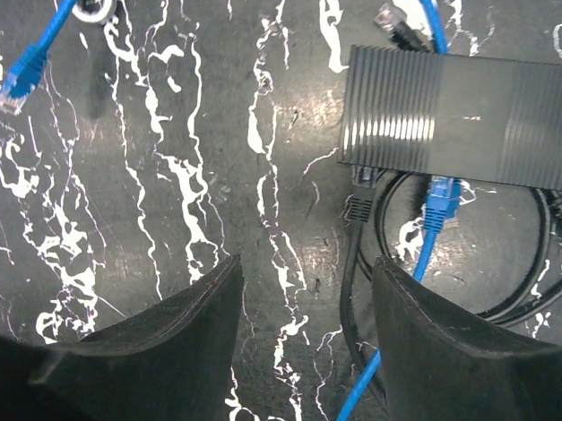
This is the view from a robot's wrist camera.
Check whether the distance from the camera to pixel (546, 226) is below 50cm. yes
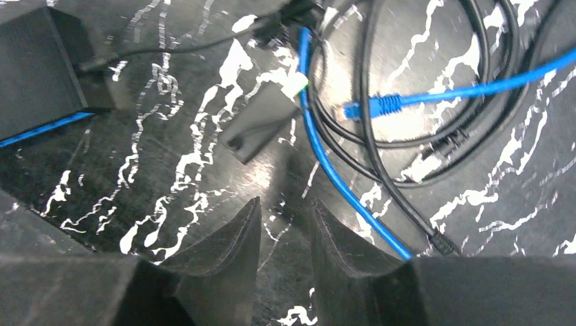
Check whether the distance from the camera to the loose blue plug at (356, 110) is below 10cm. no
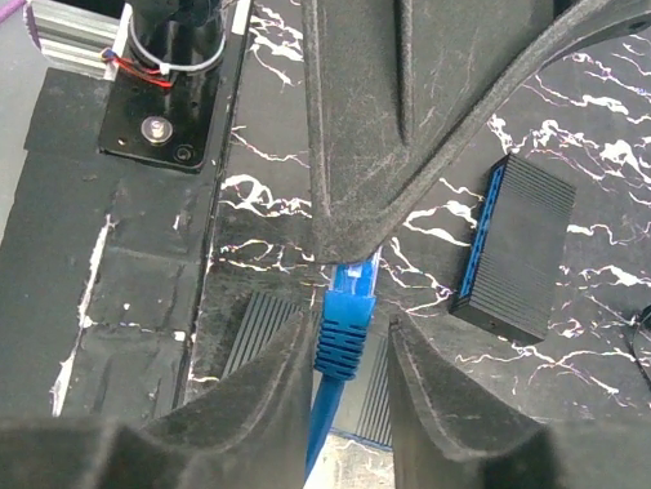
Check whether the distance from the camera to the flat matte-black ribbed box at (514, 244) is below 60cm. yes
